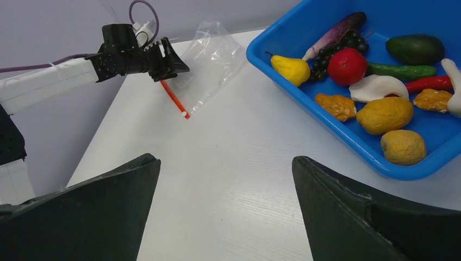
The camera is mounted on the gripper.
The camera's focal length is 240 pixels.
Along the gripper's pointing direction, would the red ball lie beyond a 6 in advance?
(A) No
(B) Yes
(B)
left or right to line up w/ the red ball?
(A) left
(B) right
(B)
